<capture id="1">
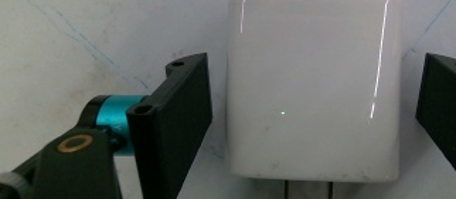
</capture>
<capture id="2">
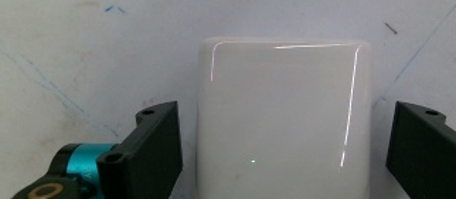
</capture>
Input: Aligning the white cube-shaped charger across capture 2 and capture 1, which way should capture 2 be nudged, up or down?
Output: up
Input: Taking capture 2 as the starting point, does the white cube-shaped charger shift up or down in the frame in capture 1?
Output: up
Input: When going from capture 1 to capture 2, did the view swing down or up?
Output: up
